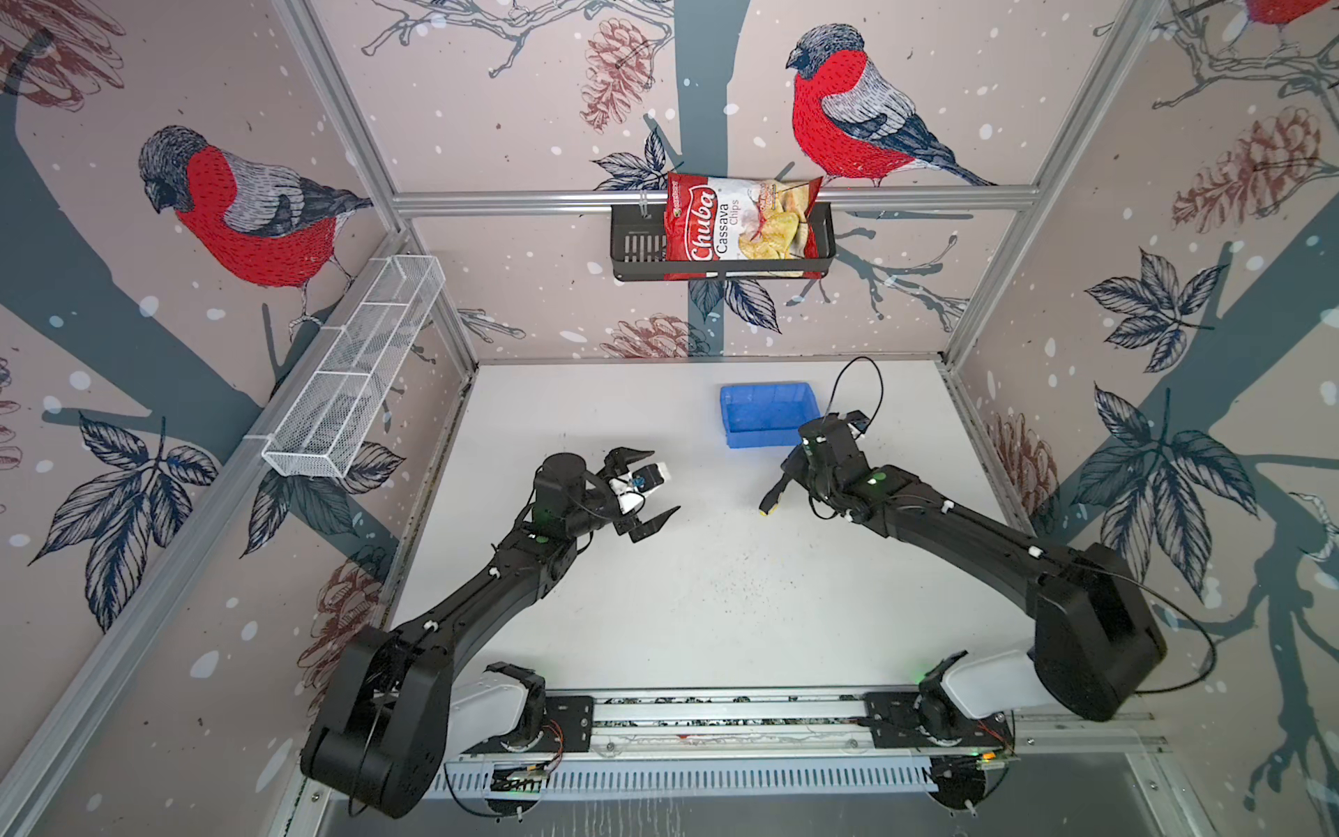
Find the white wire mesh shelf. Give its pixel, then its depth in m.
(330, 422), 0.725 m
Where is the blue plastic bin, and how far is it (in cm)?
(755, 416), 110.6 cm
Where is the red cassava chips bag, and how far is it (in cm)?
(710, 217), 89.2 cm
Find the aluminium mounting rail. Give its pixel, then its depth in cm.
(631, 725), 75.8 cm
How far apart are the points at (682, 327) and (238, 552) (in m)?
0.879
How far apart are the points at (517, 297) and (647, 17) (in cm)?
61.0
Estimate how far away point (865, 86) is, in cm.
83.6
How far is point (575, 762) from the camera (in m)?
0.714
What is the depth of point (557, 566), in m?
0.631
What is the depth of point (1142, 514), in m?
0.752
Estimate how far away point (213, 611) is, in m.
0.615
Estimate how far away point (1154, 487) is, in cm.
73.2
